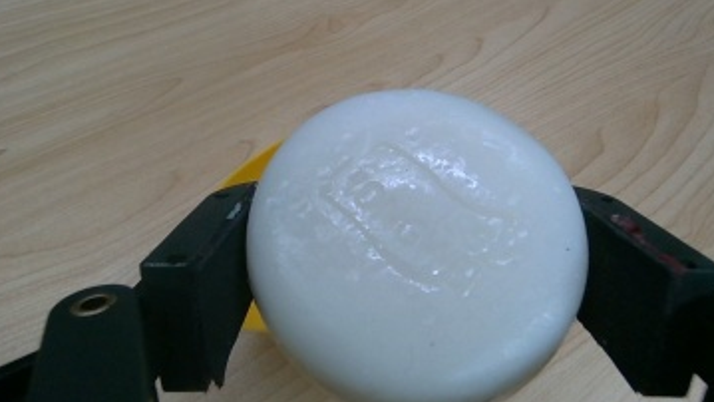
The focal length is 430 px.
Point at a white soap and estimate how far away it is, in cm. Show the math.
Pixel: (418, 233)
Edges: (275, 159), (555, 346)
Span in the image = √((555 - 275)² + (346 - 159)²) = 337 px
True span ≈ 5.9 cm
Depth = focal length × true span / span in the image = 430 × 5.9 / 337 = 7.5 cm
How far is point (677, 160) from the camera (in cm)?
25.1
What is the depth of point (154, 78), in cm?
25.7
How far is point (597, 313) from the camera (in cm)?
8.1
